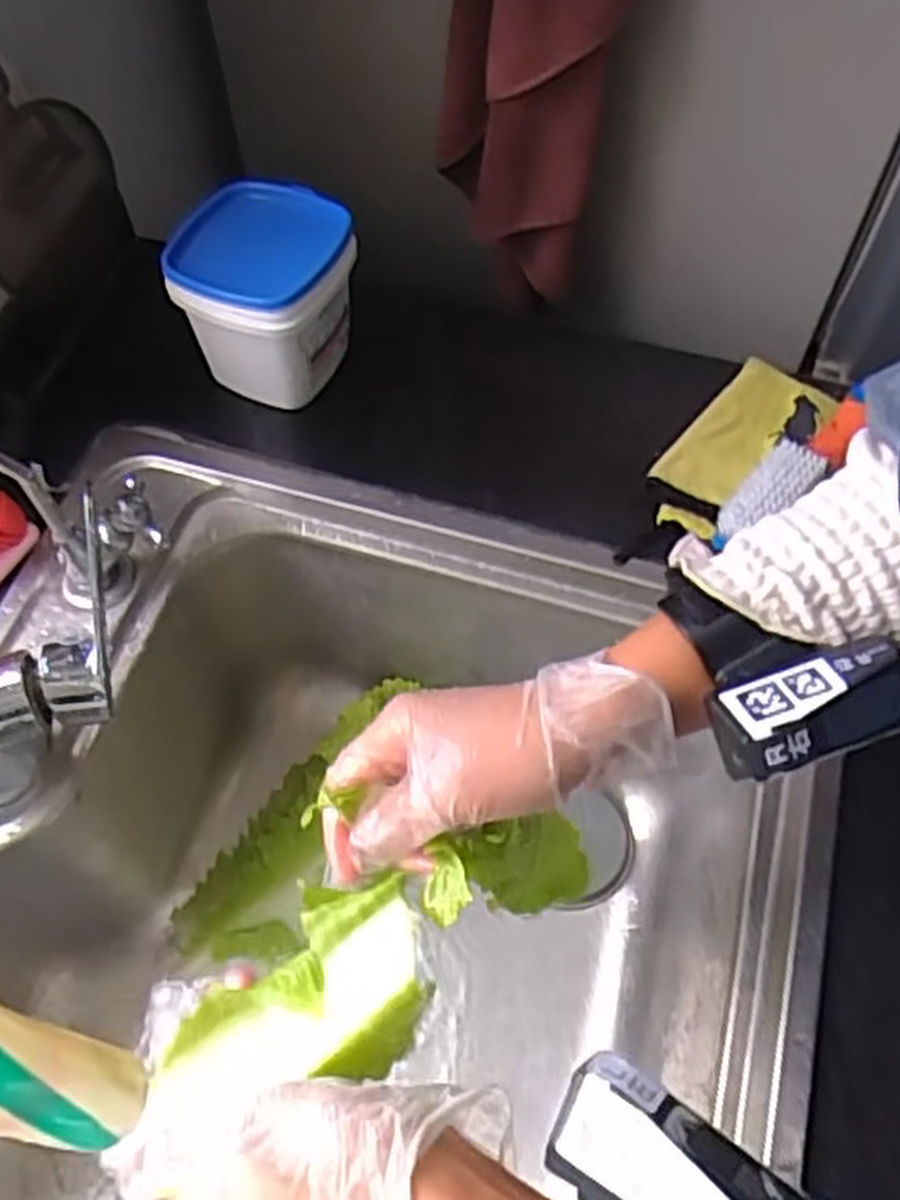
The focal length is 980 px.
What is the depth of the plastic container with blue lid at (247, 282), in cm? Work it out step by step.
Opposite edges: (260, 182), (260, 405)
Physical span ≈ 13.3 cm
Span in pixels = 405 − 182 = 223 px
Distance = focal length × physical span / span in pixels = 980 × 13.3 / 223 = 58.4 cm
